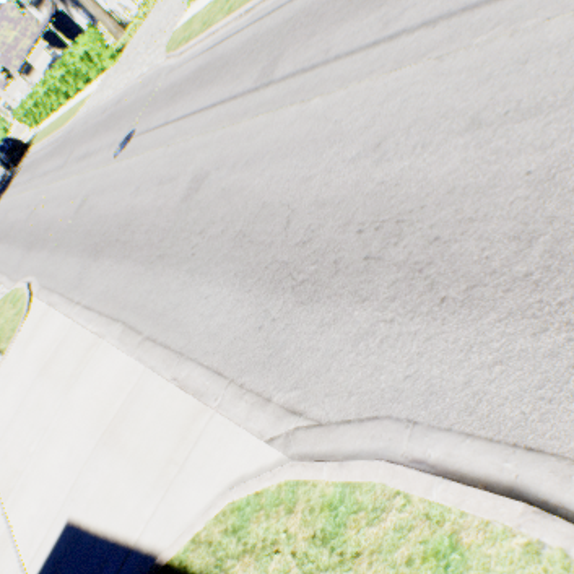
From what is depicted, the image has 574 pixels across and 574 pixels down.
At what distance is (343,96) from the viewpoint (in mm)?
7747

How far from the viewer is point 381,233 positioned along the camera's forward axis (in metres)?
5.35

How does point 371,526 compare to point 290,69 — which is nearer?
point 371,526

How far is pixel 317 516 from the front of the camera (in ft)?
12.3

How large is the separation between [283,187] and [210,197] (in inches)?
85.9

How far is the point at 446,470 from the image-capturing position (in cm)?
337

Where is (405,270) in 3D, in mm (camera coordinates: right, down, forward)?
(1075, -117, 4778)

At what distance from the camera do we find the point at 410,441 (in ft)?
12.1

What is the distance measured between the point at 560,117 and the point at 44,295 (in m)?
12.8

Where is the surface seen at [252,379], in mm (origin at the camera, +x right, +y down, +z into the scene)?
(-363, 1007, 5433)

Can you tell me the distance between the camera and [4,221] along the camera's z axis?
28.7 meters

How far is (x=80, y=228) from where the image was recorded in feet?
49.2

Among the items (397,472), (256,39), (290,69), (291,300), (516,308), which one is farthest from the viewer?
(256,39)

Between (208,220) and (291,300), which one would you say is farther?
(208,220)

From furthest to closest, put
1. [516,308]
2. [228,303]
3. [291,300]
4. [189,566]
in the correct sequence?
[228,303] → [291,300] → [189,566] → [516,308]

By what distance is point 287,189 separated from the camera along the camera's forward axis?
7.36m

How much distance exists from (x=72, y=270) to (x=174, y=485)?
920cm

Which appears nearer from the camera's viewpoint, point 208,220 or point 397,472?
point 397,472

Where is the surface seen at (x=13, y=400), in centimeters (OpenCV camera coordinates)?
(-574, 243, 1072)

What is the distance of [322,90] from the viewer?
8400 mm

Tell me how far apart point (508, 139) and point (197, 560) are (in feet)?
15.3

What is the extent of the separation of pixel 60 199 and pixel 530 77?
18027 mm

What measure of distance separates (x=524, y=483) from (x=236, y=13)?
14.8 m
